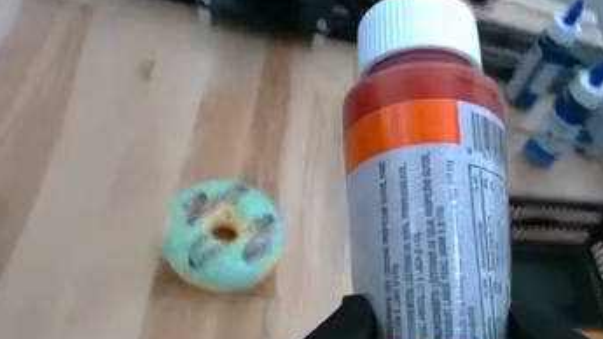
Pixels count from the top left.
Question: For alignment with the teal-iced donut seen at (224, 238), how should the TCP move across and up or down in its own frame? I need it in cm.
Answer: The in-plane displacement from the gripper axis to the teal-iced donut seen at (224, 238) amounts to 12.1 centimetres to the left and 8.7 centimetres down.

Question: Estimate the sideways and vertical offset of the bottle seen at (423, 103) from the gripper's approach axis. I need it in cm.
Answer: Aligning the claw with the bottle seen at (423, 103) in the tool frame takes 0.4 centimetres to the left and 4.0 centimetres up.

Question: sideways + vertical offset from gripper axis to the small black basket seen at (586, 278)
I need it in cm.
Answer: It's 16.2 centimetres to the right and 16.0 centimetres down.

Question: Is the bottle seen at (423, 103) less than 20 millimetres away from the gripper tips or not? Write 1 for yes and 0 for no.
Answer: 0

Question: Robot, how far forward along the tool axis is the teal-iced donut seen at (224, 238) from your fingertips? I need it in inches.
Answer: Something like 10.3 inches.

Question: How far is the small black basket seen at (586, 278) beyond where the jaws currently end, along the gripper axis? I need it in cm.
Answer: Looks like 35.0 centimetres.

